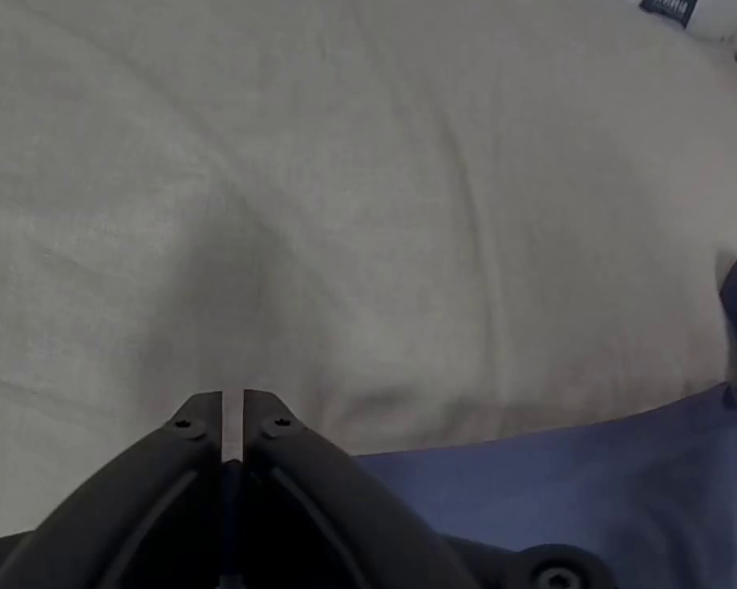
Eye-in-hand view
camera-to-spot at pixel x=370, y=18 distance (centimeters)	42.6
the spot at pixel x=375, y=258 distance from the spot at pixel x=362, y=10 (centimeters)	32.5
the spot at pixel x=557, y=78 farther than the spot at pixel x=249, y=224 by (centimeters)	20.5
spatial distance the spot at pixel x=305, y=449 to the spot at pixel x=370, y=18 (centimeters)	46.2
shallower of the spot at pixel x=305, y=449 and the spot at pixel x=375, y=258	spot at pixel x=305, y=449
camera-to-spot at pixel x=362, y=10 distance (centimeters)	43.4
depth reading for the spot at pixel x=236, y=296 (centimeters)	23.7
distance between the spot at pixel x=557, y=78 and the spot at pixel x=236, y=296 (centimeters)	44.0
